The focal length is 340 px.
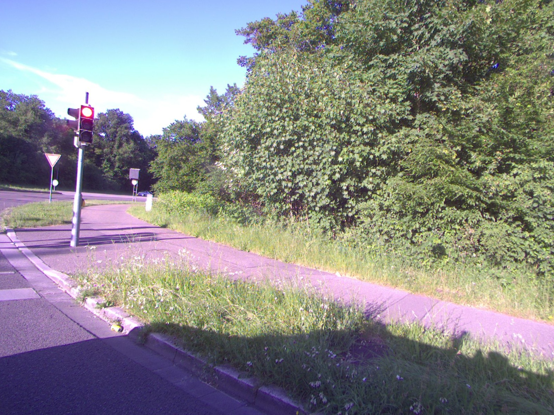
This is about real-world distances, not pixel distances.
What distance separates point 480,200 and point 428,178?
4.25 feet

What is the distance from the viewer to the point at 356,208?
11005 mm

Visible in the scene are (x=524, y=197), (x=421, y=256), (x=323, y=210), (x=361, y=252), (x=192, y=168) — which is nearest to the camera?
(x=524, y=197)

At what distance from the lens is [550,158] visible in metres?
7.18

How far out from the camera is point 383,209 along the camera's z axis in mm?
8980

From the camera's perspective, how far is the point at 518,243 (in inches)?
265

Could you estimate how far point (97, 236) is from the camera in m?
10.2

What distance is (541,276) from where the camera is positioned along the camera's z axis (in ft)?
21.8

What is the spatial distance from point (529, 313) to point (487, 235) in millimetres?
2202

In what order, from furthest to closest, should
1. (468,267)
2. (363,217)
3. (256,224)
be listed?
(256,224) → (363,217) → (468,267)

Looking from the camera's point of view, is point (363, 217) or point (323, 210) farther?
point (323, 210)

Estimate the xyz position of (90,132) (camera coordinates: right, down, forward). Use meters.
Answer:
(-4.26, -1.64, 8.07)

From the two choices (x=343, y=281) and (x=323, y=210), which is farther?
(x=323, y=210)

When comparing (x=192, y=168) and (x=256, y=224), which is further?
(x=192, y=168)

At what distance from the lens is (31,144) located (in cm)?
6741

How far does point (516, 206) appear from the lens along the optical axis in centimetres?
663

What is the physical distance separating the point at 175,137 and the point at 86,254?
882 inches

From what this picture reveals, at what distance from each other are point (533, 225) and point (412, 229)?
2.48 metres

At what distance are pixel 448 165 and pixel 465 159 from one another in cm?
64

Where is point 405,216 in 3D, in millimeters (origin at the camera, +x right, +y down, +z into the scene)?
(3431, 226, 8948)

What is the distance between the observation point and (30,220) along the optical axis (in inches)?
455

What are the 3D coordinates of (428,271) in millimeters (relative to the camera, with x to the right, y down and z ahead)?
(3451, 1402, 7582)

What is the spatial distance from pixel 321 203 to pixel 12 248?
775cm
